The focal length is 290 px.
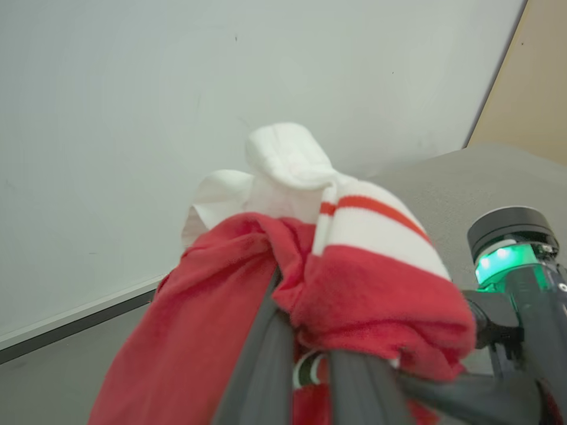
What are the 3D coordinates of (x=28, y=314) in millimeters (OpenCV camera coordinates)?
(-515, 207, 584)

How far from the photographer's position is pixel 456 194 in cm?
66.6

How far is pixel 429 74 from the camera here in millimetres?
1066

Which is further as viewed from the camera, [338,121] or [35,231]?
[338,121]

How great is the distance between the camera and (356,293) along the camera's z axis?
0.223 feet

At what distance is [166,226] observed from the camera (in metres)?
0.691

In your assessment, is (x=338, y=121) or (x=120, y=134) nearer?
(x=120, y=134)

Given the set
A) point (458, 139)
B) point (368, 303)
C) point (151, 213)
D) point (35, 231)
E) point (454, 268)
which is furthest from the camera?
point (458, 139)

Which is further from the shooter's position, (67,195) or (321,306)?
(67,195)

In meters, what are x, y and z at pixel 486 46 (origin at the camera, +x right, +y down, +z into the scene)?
(0.880, -0.723, 1.198)

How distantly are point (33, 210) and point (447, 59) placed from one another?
4.483ft

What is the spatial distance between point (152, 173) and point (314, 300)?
2.040ft

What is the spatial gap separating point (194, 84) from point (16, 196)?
36.4 centimetres

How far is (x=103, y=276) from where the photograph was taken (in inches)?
25.54

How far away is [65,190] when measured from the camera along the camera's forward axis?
0.533 meters

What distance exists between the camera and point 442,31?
994 mm

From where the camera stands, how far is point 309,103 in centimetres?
78.6

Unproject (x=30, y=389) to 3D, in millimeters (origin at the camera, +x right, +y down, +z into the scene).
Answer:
(-508, 354, 565)

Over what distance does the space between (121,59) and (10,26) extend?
0.143 metres

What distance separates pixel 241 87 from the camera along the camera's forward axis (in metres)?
0.650

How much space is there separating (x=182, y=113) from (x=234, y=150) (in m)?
0.150

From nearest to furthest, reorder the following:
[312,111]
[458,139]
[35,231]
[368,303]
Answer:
[368,303], [35,231], [312,111], [458,139]

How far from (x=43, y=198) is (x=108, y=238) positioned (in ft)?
0.461
